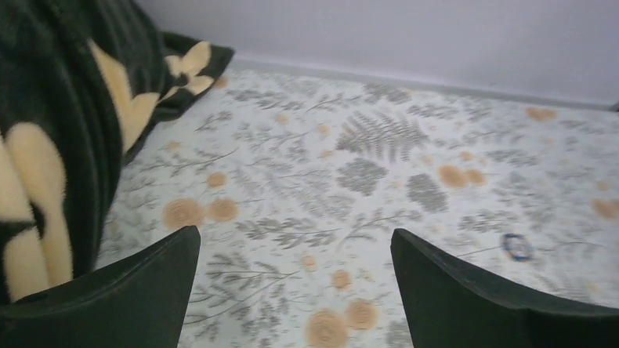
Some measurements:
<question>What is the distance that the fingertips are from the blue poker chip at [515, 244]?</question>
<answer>About 39.8 centimeters</answer>
